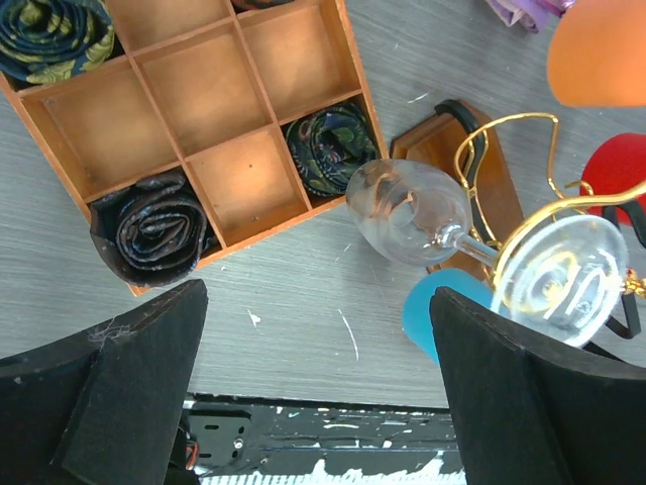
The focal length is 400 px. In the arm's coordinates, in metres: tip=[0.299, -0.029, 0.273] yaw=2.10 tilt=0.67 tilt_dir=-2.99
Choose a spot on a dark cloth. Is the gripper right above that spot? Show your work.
Dark cloth: pixel (151, 232)
Spot straight below the gripper: (245, 192)
Gap right in the image ~ -0.083 m
Gap up in the image ~ -0.025 m
Image right, in the arm's axes = (cos(yaw), sin(yaw)) = (cos(2.10), sin(2.10)) = (-0.505, 0.863)
Image up, in the arm's axes = (-sin(yaw), cos(yaw)) = (-0.863, -0.505)
Move = gap right * image right + gap up * image up = -0.083 * (-0.505, 0.863) + (-0.025) * (-0.863, -0.505) = (0.063, -0.059) m
Goal = tip + move = (0.299, -0.029) + (0.063, -0.059) = (0.362, -0.088) m
Length of the move = sqrt(0.063**2 + (-0.059)**2) = 0.086 m
Lined up (within 0.02 m)? 0.086 >= 0.02, so no
